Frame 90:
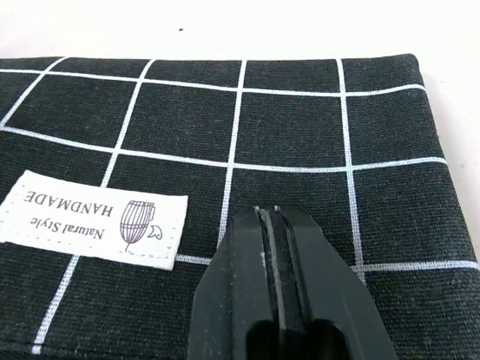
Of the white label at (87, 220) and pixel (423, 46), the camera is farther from pixel (423, 46).
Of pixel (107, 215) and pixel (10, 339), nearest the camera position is pixel (10, 339).
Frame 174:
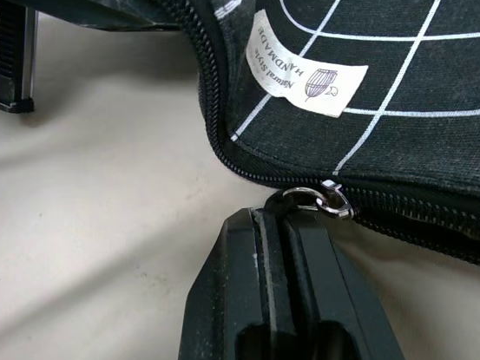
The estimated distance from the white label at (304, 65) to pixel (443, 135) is 4.8cm.
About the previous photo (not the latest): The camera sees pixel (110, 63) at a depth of 14.7cm.
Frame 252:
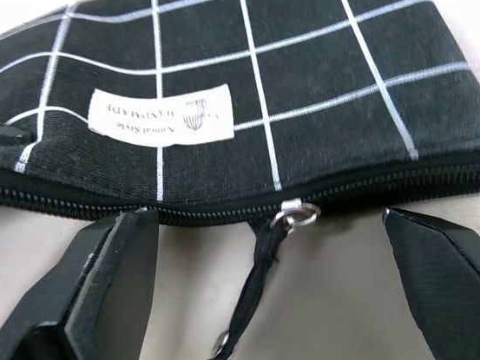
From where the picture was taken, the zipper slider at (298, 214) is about 10.5cm away.
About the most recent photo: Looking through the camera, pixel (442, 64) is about 10.9cm away.
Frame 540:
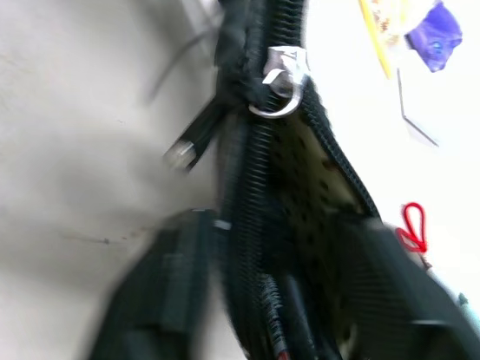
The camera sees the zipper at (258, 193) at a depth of 10.0cm.
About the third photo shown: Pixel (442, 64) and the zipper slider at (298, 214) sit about 6.6cm from each other.
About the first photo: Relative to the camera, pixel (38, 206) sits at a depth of 10.4cm.
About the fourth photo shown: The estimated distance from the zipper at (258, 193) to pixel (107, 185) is 7.6cm.
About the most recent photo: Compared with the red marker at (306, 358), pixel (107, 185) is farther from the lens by 5.4cm.
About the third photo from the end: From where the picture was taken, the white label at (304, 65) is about 11.3cm away.
